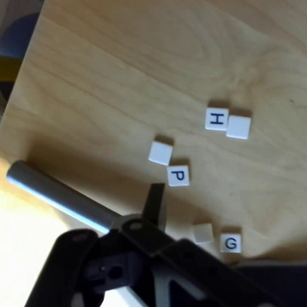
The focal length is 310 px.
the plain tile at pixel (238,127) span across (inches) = 0.8
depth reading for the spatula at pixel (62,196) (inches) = 10.7
